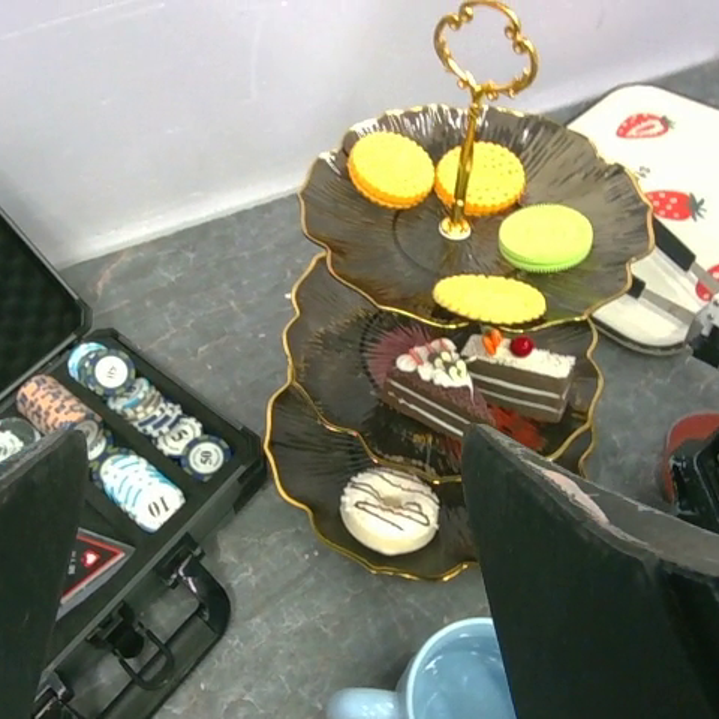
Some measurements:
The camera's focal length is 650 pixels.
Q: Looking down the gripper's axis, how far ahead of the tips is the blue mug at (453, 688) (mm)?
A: 15 millimetres
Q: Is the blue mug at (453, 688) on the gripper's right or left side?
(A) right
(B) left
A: (A)
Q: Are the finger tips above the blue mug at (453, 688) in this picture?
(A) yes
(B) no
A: (A)
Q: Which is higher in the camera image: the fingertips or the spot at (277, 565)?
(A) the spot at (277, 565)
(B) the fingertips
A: (B)
